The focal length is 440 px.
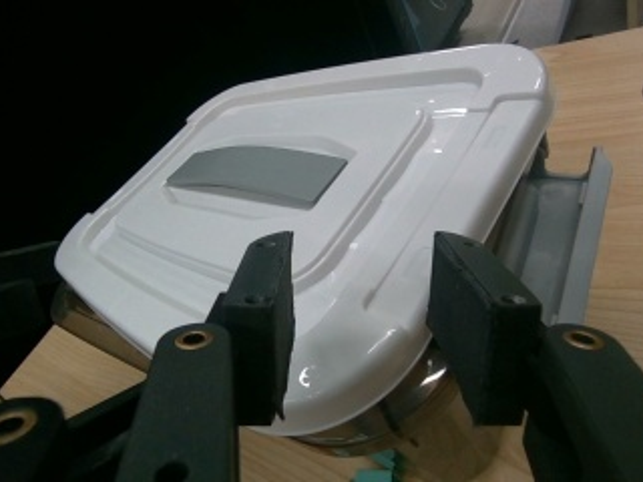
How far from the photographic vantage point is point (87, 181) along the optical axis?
99.1 centimetres

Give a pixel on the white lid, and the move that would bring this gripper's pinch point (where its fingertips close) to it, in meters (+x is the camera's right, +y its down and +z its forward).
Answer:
[324, 191], offset (-0.009, -0.025, 0.053)

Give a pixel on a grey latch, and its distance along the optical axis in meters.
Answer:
(557, 225), 0.135 meters

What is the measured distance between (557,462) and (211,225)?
0.155 metres

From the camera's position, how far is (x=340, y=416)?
0.308 ft

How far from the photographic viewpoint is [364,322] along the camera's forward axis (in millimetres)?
100

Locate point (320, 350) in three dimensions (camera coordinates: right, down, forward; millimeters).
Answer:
(0, 25, 100)

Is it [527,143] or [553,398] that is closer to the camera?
[553,398]

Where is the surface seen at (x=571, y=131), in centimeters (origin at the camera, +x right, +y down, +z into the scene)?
(18.2, -8.0, 31.3)

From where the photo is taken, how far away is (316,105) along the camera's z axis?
0.732ft

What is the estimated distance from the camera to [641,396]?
0.181 ft

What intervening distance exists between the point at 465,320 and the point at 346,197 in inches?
3.34

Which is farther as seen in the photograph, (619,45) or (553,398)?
(619,45)

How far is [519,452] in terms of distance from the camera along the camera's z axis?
20.0 cm

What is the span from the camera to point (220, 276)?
166 millimetres

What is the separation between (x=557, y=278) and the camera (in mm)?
114

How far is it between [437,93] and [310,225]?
0.082 m

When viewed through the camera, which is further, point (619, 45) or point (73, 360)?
point (73, 360)

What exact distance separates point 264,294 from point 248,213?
113mm
